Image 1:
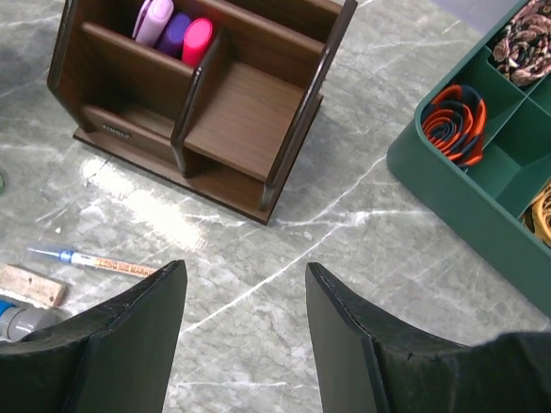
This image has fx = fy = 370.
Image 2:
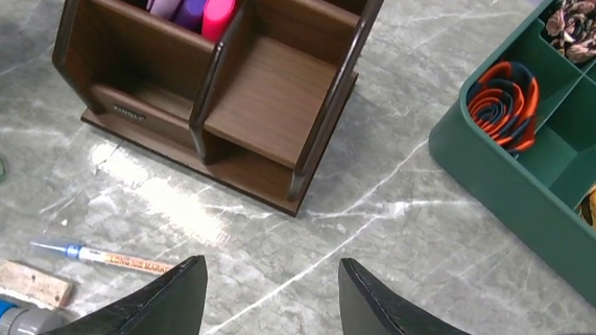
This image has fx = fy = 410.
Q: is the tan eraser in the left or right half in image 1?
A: left
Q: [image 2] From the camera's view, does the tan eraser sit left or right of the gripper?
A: left
